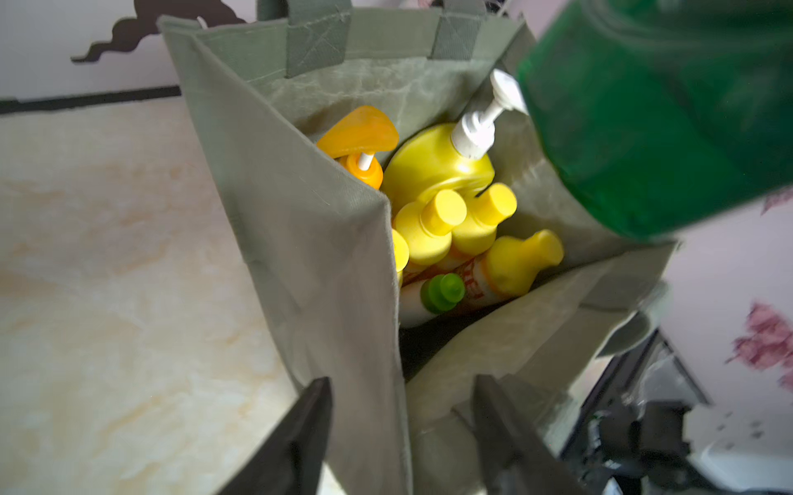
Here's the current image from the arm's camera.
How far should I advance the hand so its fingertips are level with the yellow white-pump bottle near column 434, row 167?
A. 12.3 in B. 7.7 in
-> B. 7.7 in
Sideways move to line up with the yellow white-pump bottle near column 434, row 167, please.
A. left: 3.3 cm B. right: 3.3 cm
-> B. right: 3.3 cm
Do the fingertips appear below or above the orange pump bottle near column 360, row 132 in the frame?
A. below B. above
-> A. below
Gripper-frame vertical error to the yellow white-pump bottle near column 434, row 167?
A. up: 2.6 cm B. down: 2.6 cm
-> A. up: 2.6 cm
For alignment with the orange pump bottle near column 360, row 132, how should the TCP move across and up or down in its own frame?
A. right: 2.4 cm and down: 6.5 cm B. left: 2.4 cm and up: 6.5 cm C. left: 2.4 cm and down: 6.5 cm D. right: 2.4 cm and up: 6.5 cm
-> B. left: 2.4 cm and up: 6.5 cm
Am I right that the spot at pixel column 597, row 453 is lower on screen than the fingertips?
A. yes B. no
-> A. yes
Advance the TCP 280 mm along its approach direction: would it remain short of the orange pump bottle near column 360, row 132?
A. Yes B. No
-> B. No
